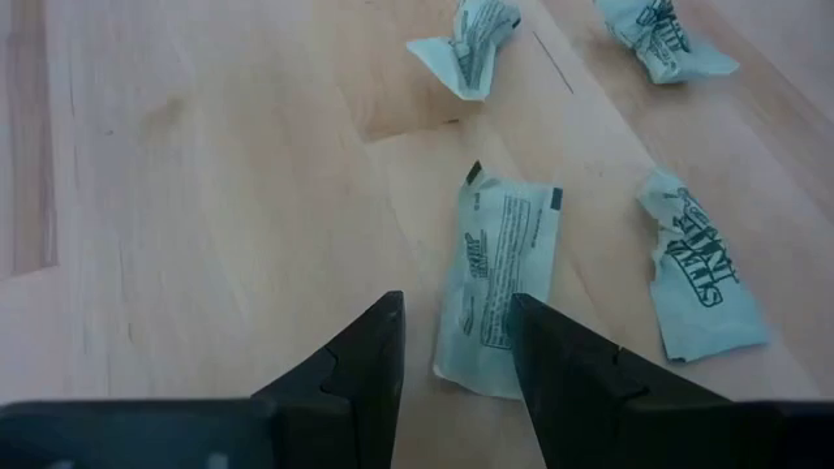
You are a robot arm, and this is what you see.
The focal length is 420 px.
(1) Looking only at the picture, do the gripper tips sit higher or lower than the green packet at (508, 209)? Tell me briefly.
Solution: In the picture, the gripper tips appear lower than the green packet at (508, 209).
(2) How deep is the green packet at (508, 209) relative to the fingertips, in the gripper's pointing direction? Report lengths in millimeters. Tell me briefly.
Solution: Approx. 22 millimetres.
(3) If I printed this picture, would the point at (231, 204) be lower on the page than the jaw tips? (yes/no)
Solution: No.
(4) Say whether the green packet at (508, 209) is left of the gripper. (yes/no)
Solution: No.
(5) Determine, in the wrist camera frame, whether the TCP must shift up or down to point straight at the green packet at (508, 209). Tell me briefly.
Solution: Up in the wrist-cam view.
